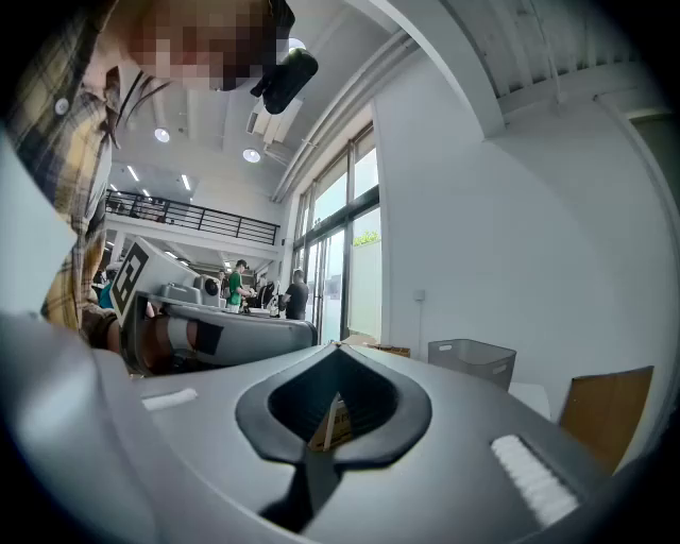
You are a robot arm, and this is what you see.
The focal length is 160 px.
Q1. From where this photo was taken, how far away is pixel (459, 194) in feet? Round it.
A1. approx. 3 feet

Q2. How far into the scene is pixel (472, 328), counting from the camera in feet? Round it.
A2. approx. 3 feet

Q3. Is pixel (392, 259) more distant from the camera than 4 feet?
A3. yep

